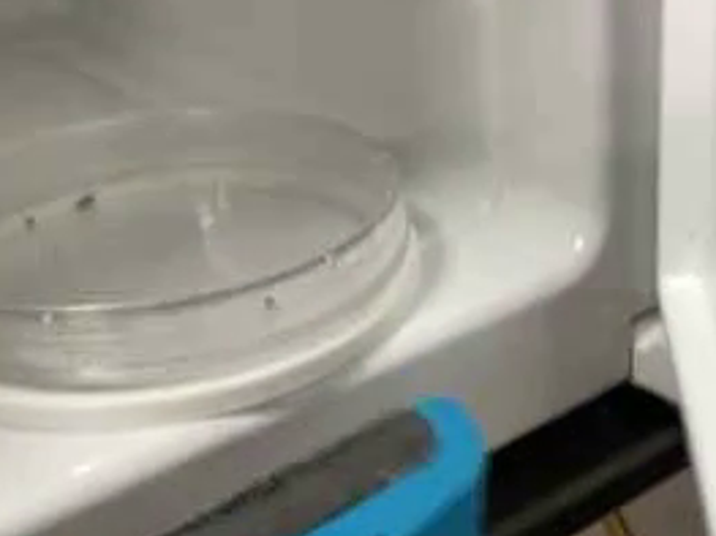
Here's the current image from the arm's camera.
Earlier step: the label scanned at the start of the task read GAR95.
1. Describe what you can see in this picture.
A clear round dish with a pale rim around its base sits inside a glossy white compartment, with a blue and grey part in front and a white door-like edge on the right.
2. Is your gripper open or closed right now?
I can't tell, because only one blue and grey part of what looks like my gripper is in view.
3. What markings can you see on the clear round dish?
A few small dark specks
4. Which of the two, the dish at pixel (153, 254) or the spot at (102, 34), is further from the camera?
spot at (102, 34)
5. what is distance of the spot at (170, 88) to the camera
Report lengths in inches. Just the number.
13.5
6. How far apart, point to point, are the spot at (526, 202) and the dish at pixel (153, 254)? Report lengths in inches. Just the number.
2.9
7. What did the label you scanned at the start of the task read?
The label read GAR95.
